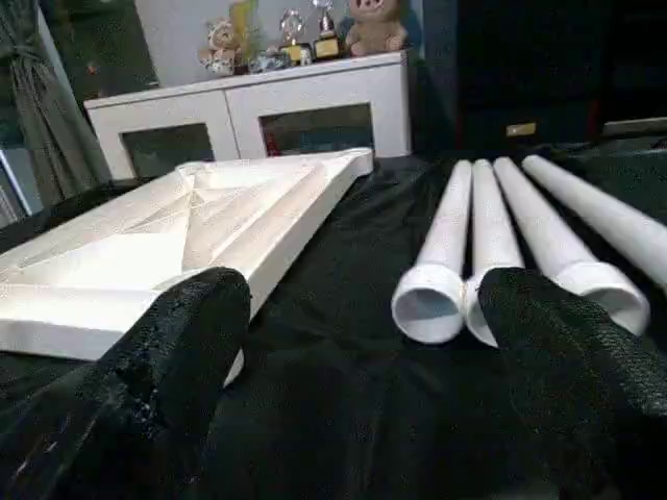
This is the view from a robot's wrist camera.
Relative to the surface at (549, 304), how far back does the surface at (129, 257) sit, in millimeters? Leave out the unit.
389
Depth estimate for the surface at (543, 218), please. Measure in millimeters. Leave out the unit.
351
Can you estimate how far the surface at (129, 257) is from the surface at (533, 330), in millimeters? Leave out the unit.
473
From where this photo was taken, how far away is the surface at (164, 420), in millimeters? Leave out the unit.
66
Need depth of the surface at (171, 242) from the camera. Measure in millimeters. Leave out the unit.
488
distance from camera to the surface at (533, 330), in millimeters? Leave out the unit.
79
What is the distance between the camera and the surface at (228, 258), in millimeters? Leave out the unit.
382
